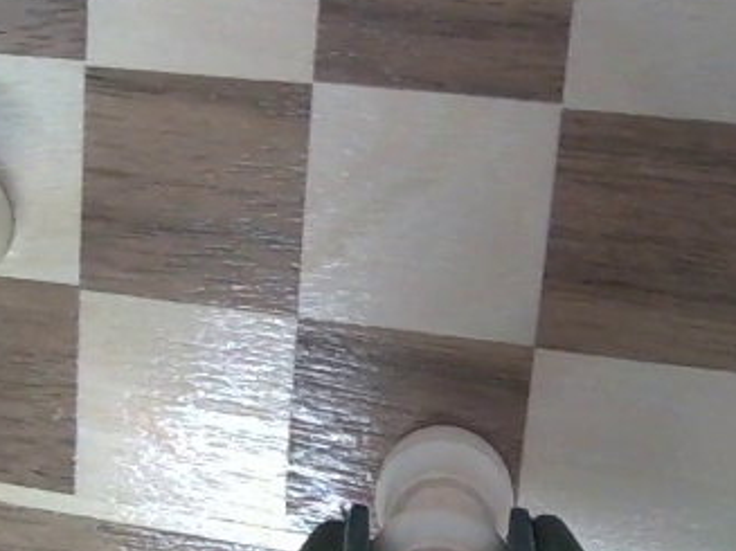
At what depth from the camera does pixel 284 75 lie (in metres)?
0.110

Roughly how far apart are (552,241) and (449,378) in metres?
0.022

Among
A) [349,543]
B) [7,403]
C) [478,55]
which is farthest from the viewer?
[7,403]

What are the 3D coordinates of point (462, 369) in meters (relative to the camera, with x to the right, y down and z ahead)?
(0.012, 0.012, 0.112)

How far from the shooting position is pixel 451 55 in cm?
10.5

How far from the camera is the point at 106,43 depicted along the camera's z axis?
11.4 centimetres

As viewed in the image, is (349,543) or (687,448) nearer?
(349,543)

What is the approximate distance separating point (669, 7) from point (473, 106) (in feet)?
0.083

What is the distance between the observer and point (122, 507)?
125mm

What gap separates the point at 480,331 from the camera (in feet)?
0.362

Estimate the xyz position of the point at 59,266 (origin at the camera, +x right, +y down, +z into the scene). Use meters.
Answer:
(-0.041, -0.001, 0.121)

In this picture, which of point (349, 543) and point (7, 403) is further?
point (7, 403)

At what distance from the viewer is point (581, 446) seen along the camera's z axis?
0.110 m

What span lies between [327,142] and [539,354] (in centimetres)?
3.7

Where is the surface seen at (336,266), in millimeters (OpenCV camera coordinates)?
(-4, -1, 113)

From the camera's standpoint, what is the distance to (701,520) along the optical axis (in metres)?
0.109

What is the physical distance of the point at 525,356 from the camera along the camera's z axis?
0.110 m

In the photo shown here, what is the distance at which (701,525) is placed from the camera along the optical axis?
10.9 centimetres

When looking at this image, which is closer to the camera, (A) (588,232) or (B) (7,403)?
(A) (588,232)

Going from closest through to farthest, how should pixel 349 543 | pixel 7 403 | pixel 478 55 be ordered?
pixel 349 543 → pixel 478 55 → pixel 7 403

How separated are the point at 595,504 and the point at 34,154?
3.40 inches

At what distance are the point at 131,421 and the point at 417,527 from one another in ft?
0.165

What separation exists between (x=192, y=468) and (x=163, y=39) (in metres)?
0.057
